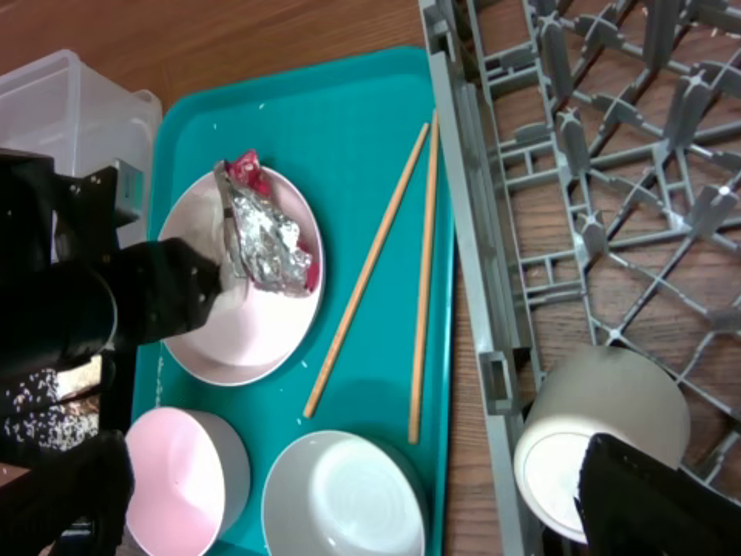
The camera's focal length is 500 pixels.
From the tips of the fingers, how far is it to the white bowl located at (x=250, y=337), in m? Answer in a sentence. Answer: The white bowl located at (x=250, y=337) sits 0.338 m from the gripper's fingertips.
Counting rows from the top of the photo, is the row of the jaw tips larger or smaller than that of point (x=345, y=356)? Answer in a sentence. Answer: The row number is larger for the jaw tips.
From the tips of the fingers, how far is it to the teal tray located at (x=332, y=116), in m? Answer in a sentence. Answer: The teal tray located at (x=332, y=116) sits 0.357 m from the gripper's fingertips.
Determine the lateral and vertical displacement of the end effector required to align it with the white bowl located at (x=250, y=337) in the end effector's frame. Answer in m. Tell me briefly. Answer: It's 0.088 m to the left and 0.151 m down.
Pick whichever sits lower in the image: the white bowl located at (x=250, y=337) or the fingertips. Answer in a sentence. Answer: In the image, the fingertips appear lower than the white bowl located at (x=250, y=337).
